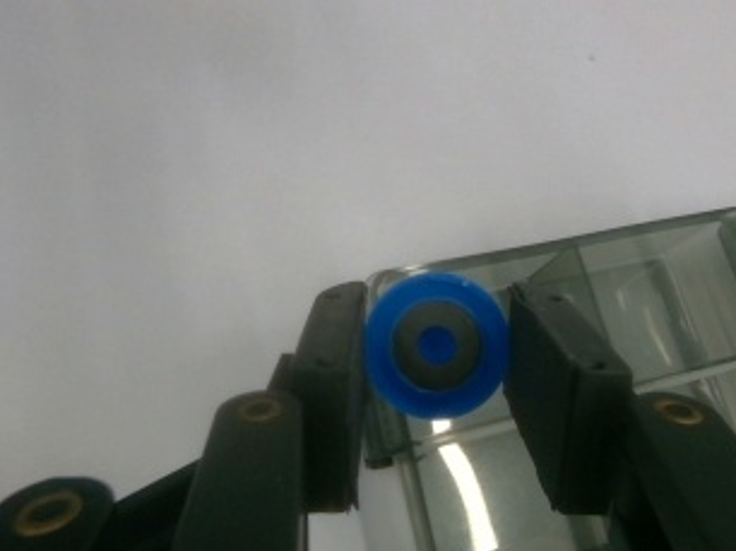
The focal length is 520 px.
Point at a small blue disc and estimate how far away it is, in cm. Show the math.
Pixel: (434, 287)
Endpoints: (436, 273), (436, 417)
Span in pixels = 417 - 273 = 144 px
True span ≈ 2.4 cm
Distance = focal length × true span / span in pixels = 520 × 2.4 / 144 = 8.7 cm
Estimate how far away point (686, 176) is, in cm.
22.7
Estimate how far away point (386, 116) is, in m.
0.21
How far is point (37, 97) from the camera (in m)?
0.19
